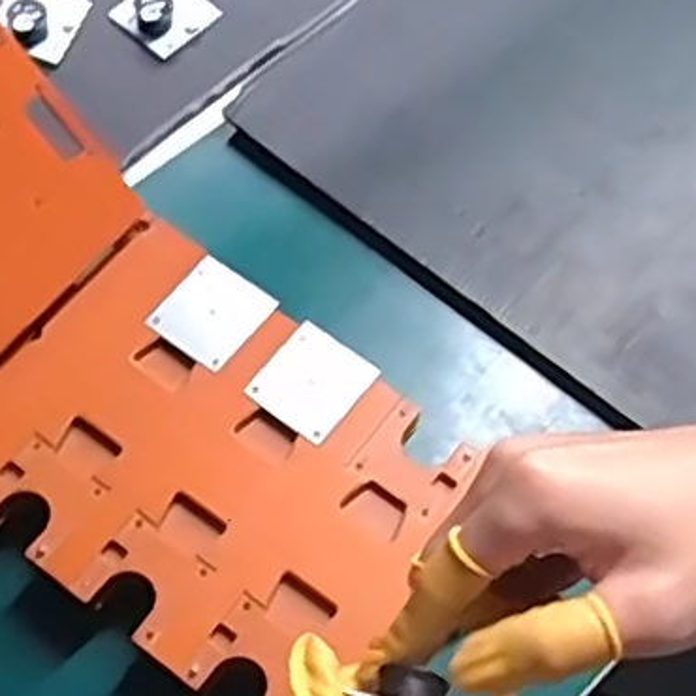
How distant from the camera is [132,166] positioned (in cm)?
58.3

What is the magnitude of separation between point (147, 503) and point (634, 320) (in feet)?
0.853

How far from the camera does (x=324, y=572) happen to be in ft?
1.482

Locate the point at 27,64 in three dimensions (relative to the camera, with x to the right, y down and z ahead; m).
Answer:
(-0.139, -0.122, 0.468)

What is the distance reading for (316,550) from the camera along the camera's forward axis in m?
0.456

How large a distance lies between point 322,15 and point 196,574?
1.159 ft

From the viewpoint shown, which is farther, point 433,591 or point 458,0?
point 458,0

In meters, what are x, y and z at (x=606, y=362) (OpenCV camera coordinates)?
(0.130, 0.008, 0.528)

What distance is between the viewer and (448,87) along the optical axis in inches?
24.78

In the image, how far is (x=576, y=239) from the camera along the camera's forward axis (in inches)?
22.07

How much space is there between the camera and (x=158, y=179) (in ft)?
1.911

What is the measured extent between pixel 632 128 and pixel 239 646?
362 millimetres

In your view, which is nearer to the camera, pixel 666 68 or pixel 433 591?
pixel 433 591

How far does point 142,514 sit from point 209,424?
52 millimetres

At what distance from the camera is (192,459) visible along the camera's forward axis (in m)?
0.473

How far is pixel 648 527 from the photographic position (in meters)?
0.296

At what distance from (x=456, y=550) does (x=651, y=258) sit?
295 millimetres

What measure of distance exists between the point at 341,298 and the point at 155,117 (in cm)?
15.1

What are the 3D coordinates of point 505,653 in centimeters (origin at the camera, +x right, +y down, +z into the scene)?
(4.3, 8.4, 28.5)

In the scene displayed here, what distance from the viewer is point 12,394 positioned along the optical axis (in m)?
0.484
